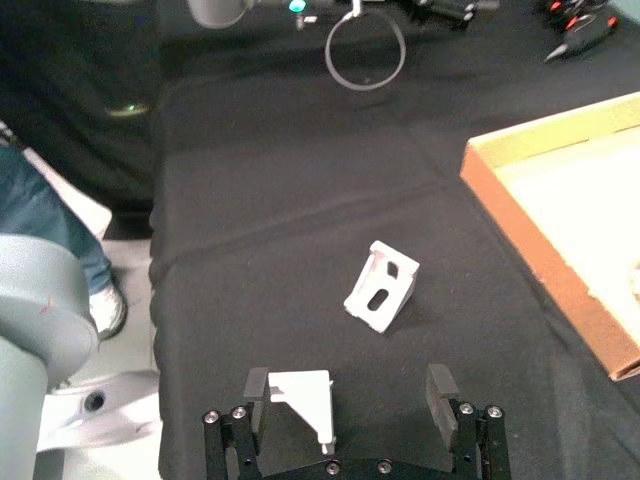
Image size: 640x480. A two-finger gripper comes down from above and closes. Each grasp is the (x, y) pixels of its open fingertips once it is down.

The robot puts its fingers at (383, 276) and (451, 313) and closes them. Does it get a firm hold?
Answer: No

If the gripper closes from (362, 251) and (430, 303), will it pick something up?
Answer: Yes

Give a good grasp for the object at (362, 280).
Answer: [[344, 267], [430, 306]]

